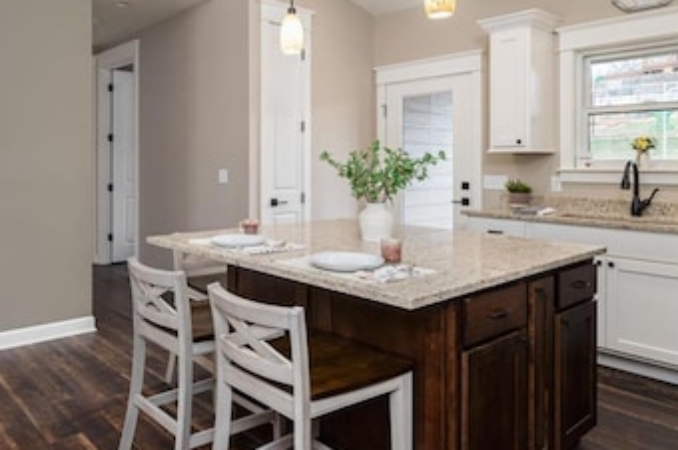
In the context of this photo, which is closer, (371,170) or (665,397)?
(371,170)

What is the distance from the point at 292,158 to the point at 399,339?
9.60 feet

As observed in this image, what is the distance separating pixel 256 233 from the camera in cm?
269

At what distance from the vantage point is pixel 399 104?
5274 mm

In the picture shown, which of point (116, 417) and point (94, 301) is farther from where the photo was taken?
point (94, 301)

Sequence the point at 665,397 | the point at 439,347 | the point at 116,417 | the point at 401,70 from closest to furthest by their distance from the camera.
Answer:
the point at 439,347 → the point at 116,417 → the point at 665,397 → the point at 401,70

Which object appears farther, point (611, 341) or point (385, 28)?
point (385, 28)

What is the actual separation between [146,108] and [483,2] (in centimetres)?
330

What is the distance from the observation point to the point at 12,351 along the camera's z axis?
3.47 meters

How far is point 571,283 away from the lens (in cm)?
237

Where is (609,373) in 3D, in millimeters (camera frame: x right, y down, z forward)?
(1538, 849, 3652)

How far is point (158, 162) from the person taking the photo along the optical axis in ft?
17.5

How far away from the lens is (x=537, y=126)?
4.30 metres

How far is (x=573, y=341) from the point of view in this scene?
2413mm

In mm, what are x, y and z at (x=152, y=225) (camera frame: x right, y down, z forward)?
(-1904, 4, 5458)

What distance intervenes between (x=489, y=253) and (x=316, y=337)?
2.51 ft

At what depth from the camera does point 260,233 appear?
9.07ft

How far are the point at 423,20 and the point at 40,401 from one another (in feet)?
13.8

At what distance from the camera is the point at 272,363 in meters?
1.65

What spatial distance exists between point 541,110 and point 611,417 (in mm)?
2189

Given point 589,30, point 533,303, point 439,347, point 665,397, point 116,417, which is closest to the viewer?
point 439,347

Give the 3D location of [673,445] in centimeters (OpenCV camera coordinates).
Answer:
(142, 94, 278)

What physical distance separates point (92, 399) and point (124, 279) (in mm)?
2925
